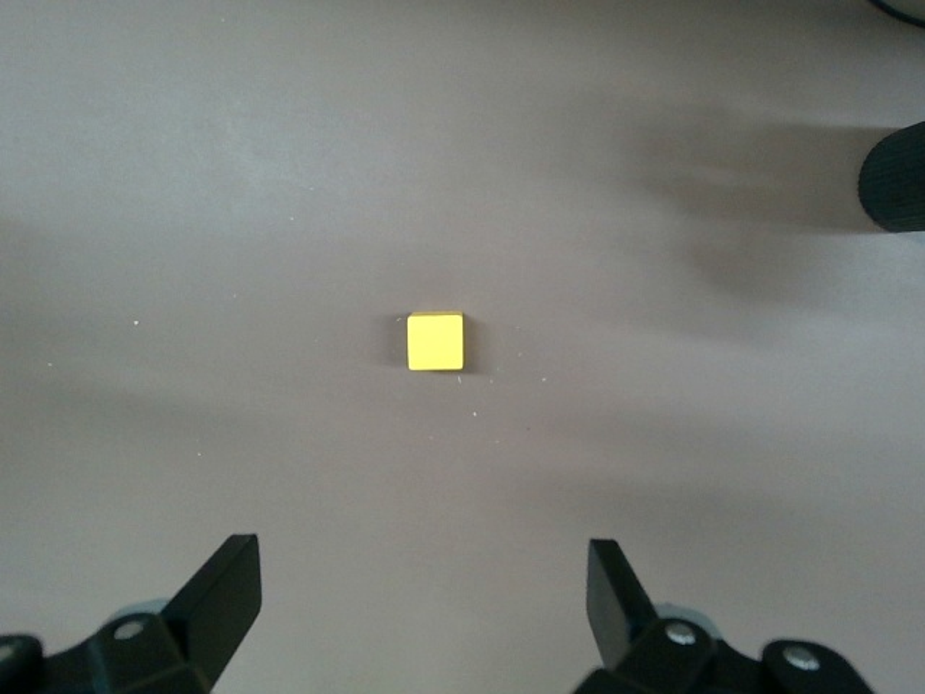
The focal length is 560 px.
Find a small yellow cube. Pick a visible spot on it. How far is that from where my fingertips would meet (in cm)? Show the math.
Where the fingertips would meet: at (429, 553), depth ≈ 16.4 cm
Small yellow cube: at (435, 333), depth ≈ 50.9 cm
Ahead = object depth − fingertip depth = 50.9 − 16.4 = 34.5 cm
Right of the fingertips ≈ -1.7 cm
Down from the fingertips ≈ -7.4 cm
Distance = √(ahead² + right² + down²) = √(34.5² + (-1.7)² + (-7.4)²) = 35.3 cm
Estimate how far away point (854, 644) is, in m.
0.59
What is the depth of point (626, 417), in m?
0.56
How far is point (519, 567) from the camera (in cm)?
59.0
